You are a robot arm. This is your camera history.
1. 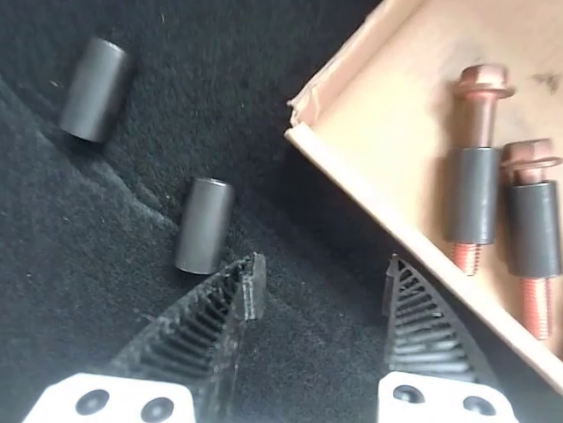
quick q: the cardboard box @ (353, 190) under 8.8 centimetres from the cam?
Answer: no
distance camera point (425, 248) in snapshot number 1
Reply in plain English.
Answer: From the lens, point (425, 248) in snapshot number 1 is about 12.6 centimetres away.
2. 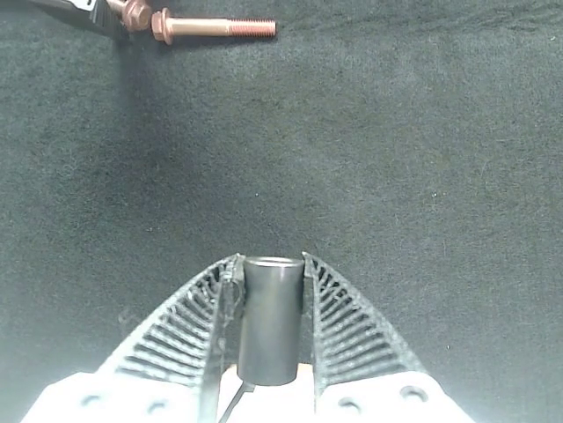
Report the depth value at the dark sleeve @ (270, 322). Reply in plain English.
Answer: The picture puts the dark sleeve @ (270, 322) at a depth of 12.1 centimetres.
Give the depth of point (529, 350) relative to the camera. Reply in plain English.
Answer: Measured from the camera, point (529, 350) is 23.2 centimetres away.
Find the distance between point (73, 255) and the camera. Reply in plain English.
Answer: In camera coordinates, point (73, 255) has a depth of 24.7 centimetres.
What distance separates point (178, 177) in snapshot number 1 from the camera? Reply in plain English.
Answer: From the lens, point (178, 177) in snapshot number 1 is about 15.8 centimetres away.
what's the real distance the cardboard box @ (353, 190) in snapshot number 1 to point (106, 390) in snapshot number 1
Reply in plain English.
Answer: Going straight from the cardboard box @ (353, 190) in snapshot number 1 to point (106, 390) in snapshot number 1 covers 8.3 centimetres.
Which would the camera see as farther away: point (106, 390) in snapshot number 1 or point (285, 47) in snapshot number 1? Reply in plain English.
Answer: Between point (106, 390) in snapshot number 1 and point (285, 47) in snapshot number 1, the object deeper in the scene is point (285, 47) in snapshot number 1.
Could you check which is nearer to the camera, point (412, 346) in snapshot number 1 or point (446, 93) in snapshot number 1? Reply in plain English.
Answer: When point (412, 346) in snapshot number 1 and point (446, 93) in snapshot number 1 are compared by distance to the camera, the closer is point (412, 346) in snapshot number 1.
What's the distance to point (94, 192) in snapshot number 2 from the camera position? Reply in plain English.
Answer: Looking through the camera, point (94, 192) in snapshot number 2 is about 25.0 centimetres away.
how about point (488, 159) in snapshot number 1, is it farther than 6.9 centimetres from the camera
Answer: yes
